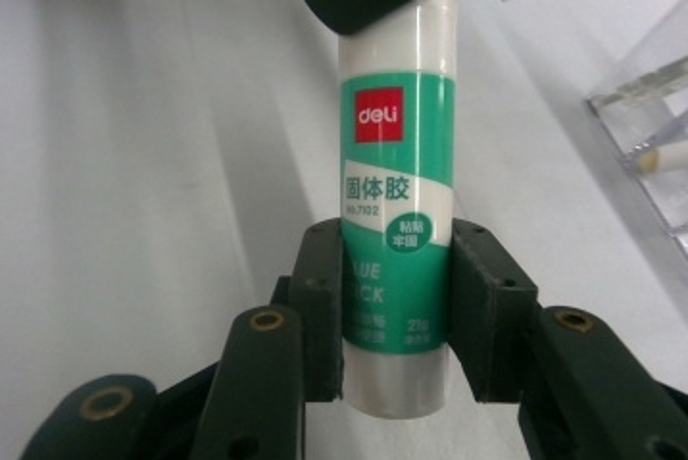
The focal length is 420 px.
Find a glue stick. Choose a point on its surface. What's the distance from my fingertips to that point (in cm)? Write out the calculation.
Where the fingertips would meet: pixel (389, 254), depth ≈ 11.2 cm
Glue stick: pixel (398, 56), depth ≈ 8.0 cm
Forward = object depth - fingertip depth = 8.0 - 11.2 = -3.2 cm
Right of the fingertips ≈ -0.1 cm
Down from the fingertips ≈ -4.0 cm
Distance = √(forward² + right² + down²) = √((-3.2)² + (-0.1)² + (-4.0)²) = 5.1 cm
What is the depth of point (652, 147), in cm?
19.4
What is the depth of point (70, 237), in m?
0.130
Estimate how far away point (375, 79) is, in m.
0.082
